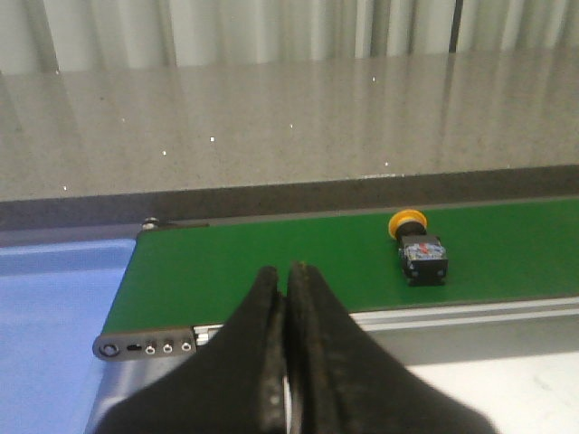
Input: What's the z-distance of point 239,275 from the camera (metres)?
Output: 0.420 metres
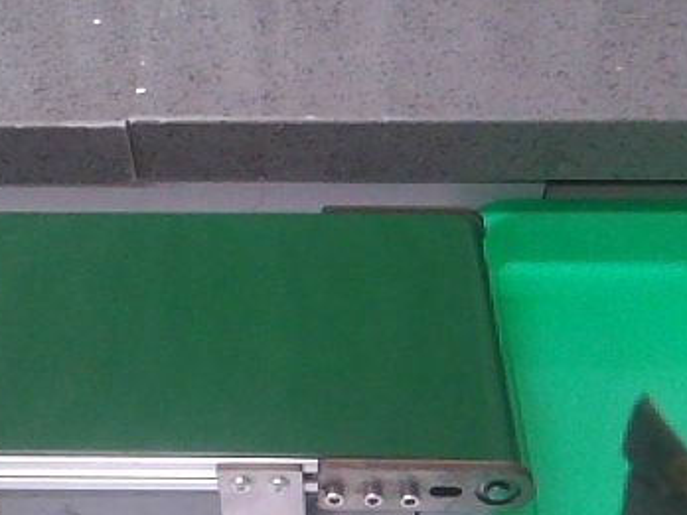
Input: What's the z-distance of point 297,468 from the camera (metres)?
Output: 0.372 metres
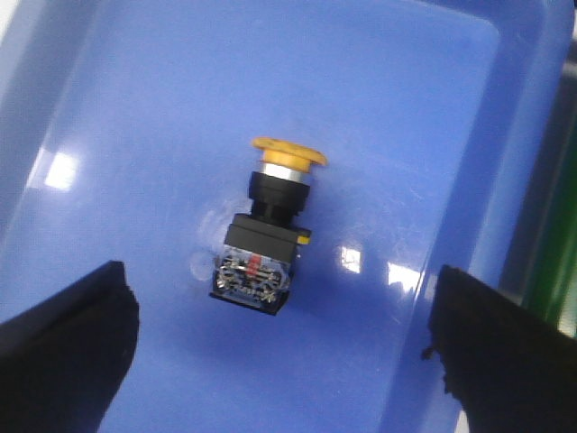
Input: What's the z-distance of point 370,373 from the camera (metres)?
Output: 0.219 metres
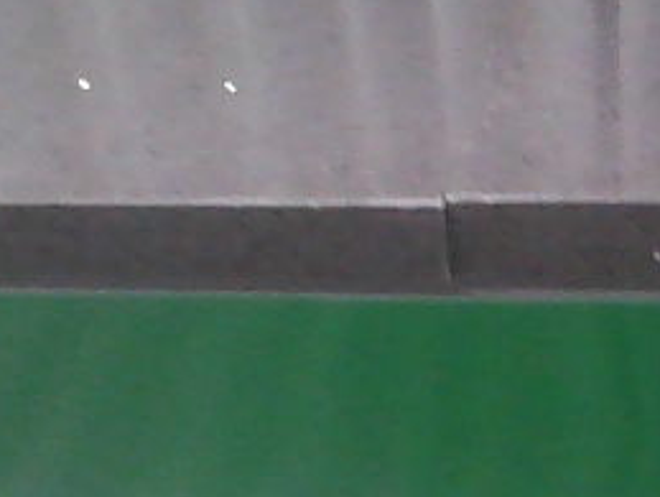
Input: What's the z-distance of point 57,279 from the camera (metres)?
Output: 0.591 metres
